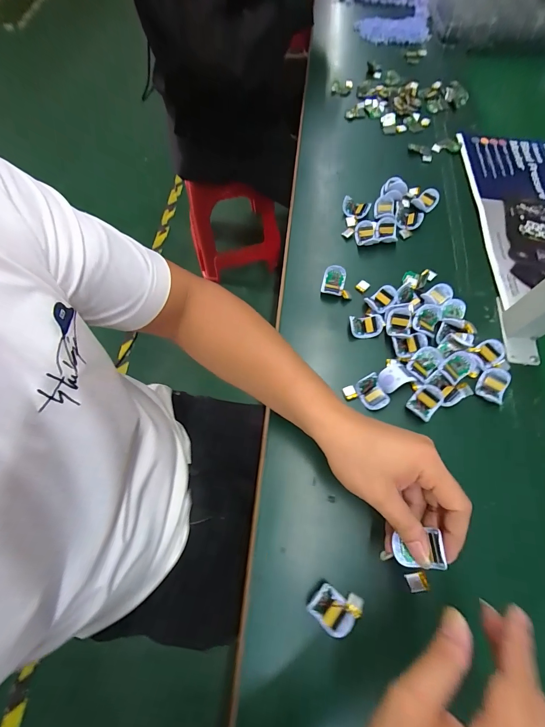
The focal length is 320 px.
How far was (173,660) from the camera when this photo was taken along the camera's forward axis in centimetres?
100.7

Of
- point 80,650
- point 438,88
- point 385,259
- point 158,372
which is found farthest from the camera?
point 80,650

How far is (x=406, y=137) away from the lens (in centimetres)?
58.6

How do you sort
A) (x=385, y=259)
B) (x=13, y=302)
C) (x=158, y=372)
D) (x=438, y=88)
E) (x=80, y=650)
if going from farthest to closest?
1. (x=80, y=650)
2. (x=438, y=88)
3. (x=158, y=372)
4. (x=385, y=259)
5. (x=13, y=302)

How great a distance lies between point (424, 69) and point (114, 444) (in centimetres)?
95.0

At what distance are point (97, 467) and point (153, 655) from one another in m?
1.137

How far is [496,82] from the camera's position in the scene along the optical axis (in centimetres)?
71.1

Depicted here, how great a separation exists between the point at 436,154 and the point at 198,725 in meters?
1.495

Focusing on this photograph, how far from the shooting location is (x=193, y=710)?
3.003ft

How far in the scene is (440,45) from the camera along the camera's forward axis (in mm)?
688

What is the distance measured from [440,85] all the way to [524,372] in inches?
23.27

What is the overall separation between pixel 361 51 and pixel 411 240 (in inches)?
22.74

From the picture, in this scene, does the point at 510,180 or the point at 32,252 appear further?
the point at 510,180

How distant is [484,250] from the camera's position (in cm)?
48.0

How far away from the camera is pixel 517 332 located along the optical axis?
0.405 meters

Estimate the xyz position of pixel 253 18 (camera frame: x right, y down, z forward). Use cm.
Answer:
(-3.6, -64.2, 59.7)

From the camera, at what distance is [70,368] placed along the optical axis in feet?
0.797

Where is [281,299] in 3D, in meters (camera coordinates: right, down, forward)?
(0.019, -0.139, 0.691)

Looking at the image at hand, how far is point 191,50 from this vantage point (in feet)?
2.272

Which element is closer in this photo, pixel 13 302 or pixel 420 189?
pixel 13 302

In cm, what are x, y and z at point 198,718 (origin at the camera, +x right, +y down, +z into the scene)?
(-20.8, 99.6, 90.1)

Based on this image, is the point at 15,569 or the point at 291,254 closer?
the point at 15,569

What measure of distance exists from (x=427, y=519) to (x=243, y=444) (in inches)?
11.22
